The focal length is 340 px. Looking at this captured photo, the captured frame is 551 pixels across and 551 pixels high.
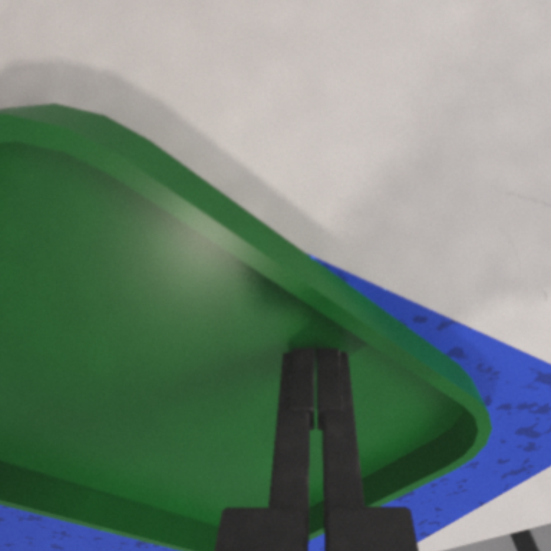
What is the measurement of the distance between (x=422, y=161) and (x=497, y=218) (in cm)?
3.3

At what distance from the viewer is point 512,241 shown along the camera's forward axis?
10.4 centimetres

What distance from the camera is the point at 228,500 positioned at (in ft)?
0.692

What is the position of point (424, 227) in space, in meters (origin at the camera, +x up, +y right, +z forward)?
(0.016, 0.049, 0.104)

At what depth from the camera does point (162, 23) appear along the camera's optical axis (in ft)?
0.270

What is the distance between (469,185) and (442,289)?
0.039m

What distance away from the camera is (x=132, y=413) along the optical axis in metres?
0.166

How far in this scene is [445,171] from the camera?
0.094 m

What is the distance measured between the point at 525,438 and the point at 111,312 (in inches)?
8.15

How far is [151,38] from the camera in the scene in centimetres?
8.4

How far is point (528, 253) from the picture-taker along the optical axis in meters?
0.105

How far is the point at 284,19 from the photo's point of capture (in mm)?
79

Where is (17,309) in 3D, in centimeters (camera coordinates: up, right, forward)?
(-1.2, -9.1, 13.3)
